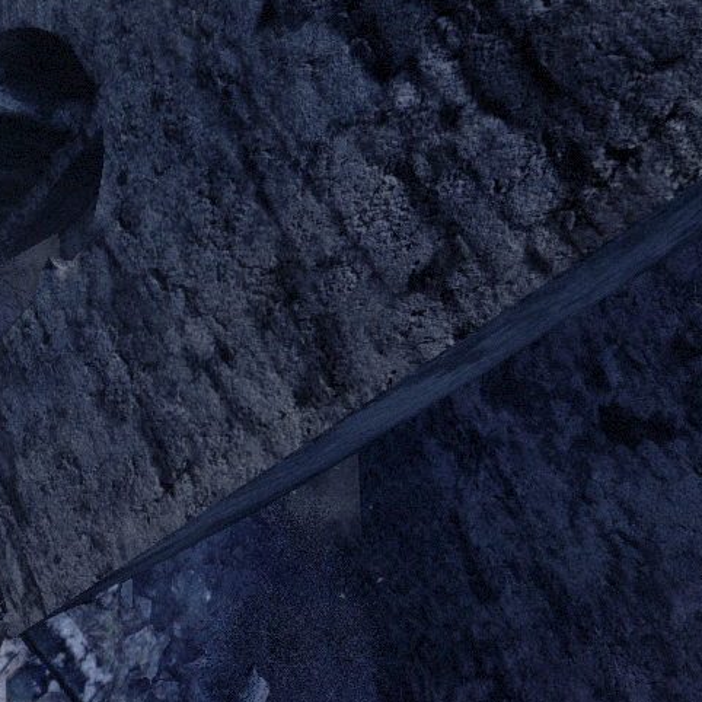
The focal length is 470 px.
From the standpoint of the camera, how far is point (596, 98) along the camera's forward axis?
3.70ft

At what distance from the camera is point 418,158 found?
52.0 inches

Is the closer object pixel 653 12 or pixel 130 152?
pixel 653 12

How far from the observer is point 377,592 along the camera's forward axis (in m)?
4.02

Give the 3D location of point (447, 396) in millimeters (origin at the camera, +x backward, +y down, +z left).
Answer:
(-3757, 376, -789)

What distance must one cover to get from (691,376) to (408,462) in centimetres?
212

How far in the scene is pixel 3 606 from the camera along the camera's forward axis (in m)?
2.22

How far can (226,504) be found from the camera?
6.32ft

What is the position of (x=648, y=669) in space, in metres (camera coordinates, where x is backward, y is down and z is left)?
(-2.92, 2.06, -1.93)

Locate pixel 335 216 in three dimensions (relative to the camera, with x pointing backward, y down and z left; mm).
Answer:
(-1437, -410, 46)

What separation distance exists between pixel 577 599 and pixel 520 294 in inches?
123

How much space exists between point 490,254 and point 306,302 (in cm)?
58

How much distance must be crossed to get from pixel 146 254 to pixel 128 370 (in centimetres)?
45

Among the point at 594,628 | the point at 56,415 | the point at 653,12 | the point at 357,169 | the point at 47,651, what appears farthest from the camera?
the point at 594,628

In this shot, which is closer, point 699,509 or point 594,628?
point 699,509

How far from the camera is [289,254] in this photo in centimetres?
151

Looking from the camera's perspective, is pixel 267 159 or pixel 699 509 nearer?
pixel 267 159

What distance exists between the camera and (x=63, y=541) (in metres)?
2.03

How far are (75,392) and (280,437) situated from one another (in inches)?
40.6

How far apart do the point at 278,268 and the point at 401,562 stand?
10.6 ft

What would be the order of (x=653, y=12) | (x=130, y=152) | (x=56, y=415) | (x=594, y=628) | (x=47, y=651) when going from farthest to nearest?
1. (x=594, y=628)
2. (x=47, y=651)
3. (x=56, y=415)
4. (x=130, y=152)
5. (x=653, y=12)

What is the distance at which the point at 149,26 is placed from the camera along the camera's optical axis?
177 cm

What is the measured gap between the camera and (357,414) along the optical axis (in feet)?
5.08
